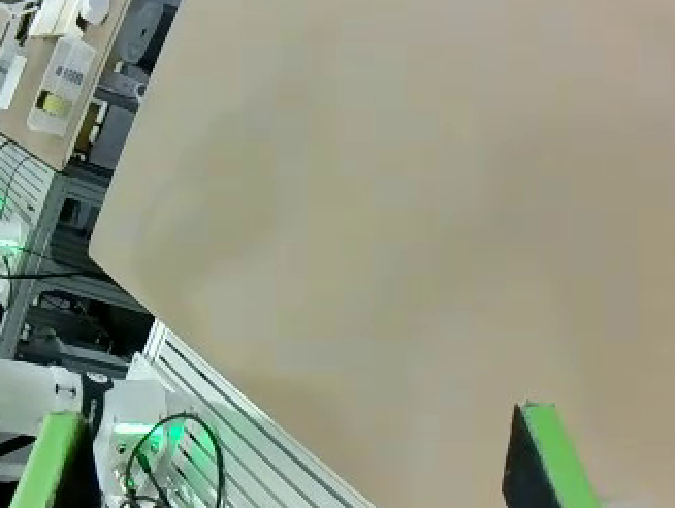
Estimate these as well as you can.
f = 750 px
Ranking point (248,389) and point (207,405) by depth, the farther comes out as point (207,405).
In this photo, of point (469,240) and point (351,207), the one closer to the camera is point (469,240).
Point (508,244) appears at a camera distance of 0.580 m.
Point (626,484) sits 0.452 m from the camera.
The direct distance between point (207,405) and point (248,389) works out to 0.320 m.
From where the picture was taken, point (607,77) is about 0.545 m away.
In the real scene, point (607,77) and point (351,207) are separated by 0.289 m, point to point.
